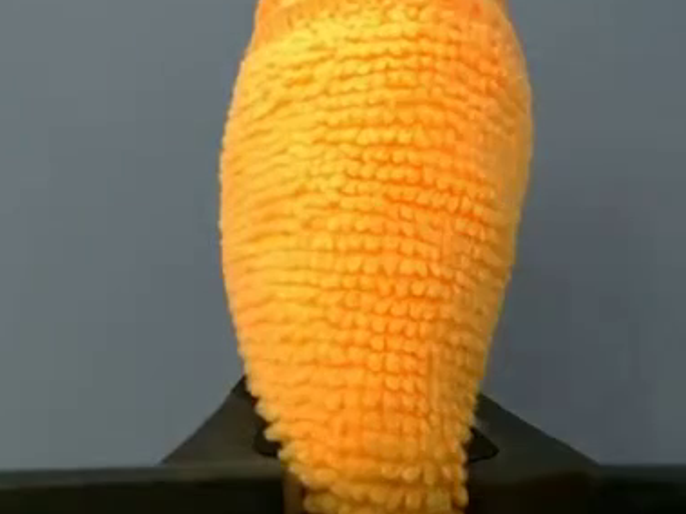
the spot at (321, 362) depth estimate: 2.5 in
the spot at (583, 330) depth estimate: 5.6 in
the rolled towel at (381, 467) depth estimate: 2.4 in
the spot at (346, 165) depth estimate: 2.6 in
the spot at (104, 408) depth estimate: 6.8 in
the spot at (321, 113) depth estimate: 2.6 in
